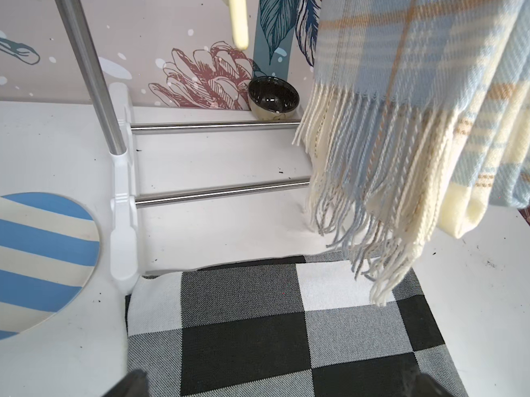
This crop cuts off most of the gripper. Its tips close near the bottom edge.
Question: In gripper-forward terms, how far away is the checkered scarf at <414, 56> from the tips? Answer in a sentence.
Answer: The approach-axis offset between the TCP and the checkered scarf at <414, 56> is 6.9 inches.

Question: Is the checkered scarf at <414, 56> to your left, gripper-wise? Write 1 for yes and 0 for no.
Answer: 0

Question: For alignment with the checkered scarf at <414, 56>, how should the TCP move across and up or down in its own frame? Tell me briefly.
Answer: You'd move 4.0 inches to the right and 4.1 inches up.

